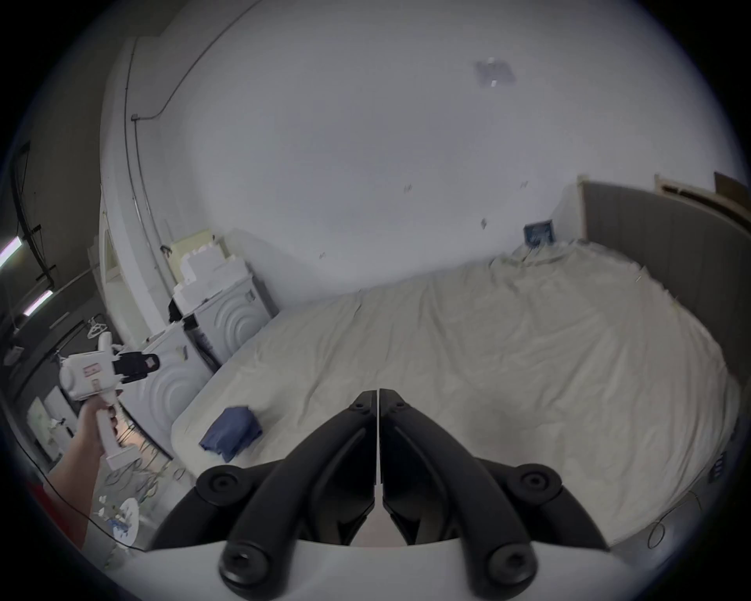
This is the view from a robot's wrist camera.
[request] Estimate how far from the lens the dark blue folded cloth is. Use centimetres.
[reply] 48.9
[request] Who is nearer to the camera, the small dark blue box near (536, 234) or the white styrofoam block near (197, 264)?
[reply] small dark blue box
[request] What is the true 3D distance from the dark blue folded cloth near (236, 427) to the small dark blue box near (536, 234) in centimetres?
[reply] 153.6
